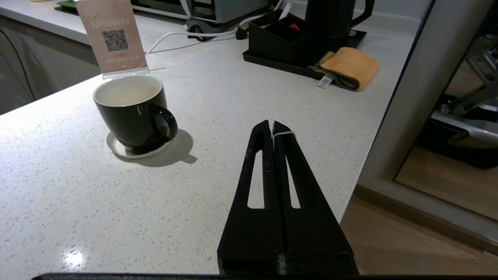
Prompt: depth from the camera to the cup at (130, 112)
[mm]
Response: 324 millimetres

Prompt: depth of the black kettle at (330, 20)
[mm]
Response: 668 millimetres

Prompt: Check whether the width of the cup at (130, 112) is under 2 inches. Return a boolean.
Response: false

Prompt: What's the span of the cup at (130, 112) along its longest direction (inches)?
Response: 4.8 inches

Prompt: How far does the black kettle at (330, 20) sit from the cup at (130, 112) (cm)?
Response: 58.3 centimetres

